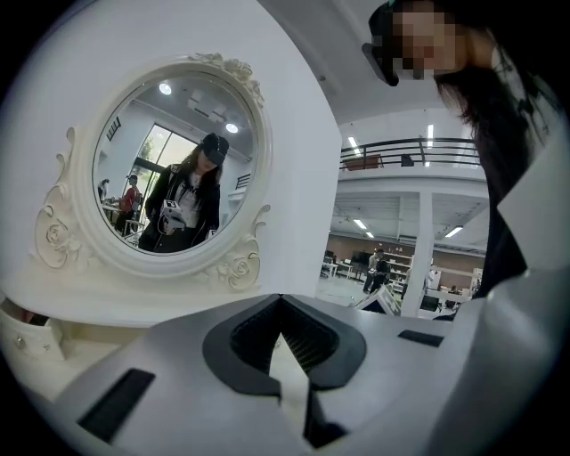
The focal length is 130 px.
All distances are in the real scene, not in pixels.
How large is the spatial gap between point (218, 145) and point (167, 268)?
0.364 metres

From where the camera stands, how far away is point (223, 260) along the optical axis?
369 mm

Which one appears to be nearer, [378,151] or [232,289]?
[232,289]

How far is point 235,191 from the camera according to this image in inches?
15.75

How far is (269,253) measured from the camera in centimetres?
49.3

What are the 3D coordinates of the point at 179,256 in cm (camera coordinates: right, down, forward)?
(-25.9, 7.2, 28.5)

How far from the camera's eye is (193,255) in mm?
304

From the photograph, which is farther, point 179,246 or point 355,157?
point 355,157

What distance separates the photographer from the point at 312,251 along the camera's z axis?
0.744m

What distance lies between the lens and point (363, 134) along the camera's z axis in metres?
3.712

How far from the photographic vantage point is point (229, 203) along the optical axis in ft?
1.278

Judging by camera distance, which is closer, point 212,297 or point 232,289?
point 212,297

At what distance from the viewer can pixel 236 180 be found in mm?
398

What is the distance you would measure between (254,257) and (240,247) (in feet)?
0.220

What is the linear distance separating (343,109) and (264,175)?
15.657 ft

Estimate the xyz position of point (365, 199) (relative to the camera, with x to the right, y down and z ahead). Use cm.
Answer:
(192.5, -64.2, 279.1)

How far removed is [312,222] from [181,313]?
65.4 cm
